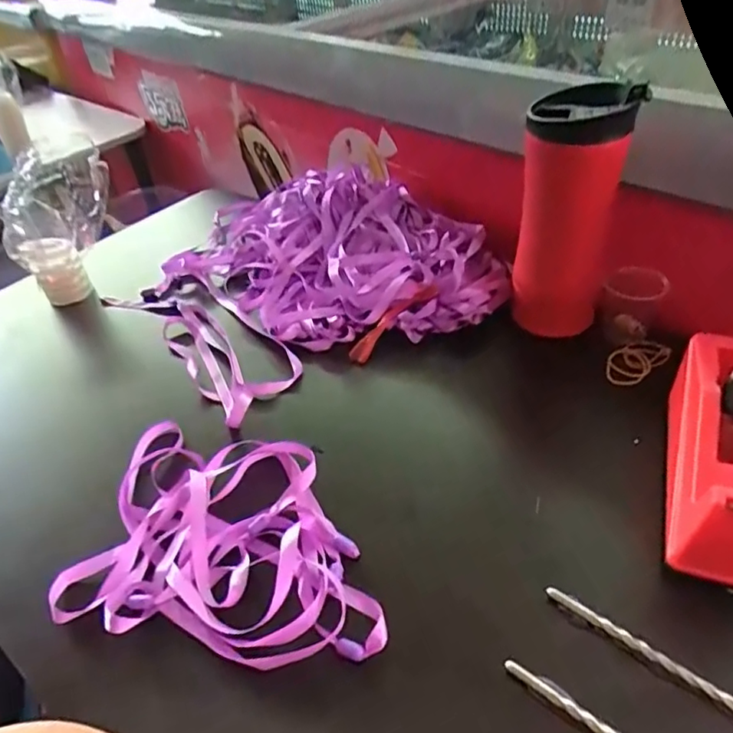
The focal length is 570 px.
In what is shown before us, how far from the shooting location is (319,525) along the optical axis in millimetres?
375

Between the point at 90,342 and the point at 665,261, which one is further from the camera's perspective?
the point at 90,342

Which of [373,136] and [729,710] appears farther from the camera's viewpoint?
[373,136]

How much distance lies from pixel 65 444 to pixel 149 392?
171mm

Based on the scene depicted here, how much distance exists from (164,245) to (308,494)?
0.556 m

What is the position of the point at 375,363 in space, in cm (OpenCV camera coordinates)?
(0.8, -0.2, 50.9)

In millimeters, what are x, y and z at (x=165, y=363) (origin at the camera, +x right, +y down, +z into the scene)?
(-192, -3, 550)

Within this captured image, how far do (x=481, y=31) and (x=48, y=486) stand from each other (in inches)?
53.04

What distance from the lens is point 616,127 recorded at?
0.406 metres

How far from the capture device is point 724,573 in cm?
31.7

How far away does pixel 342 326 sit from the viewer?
0.530 metres

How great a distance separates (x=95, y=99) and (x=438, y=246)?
1.427m

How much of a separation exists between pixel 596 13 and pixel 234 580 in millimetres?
2717

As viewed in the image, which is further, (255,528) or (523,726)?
(255,528)

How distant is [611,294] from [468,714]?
1.142ft

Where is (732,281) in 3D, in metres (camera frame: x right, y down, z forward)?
(0.303, -0.071, 0.476)

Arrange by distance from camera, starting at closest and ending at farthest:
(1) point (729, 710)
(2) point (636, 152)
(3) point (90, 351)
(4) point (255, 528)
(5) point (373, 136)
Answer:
(1) point (729, 710) < (4) point (255, 528) < (2) point (636, 152) < (3) point (90, 351) < (5) point (373, 136)

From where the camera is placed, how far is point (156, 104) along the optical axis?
3.870 feet

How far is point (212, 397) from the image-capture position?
0.493 metres

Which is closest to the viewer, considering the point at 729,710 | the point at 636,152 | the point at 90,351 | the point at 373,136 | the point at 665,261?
the point at 729,710

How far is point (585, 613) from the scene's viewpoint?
0.321 meters

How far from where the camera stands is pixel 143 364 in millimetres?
563

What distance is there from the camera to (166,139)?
48.21 inches
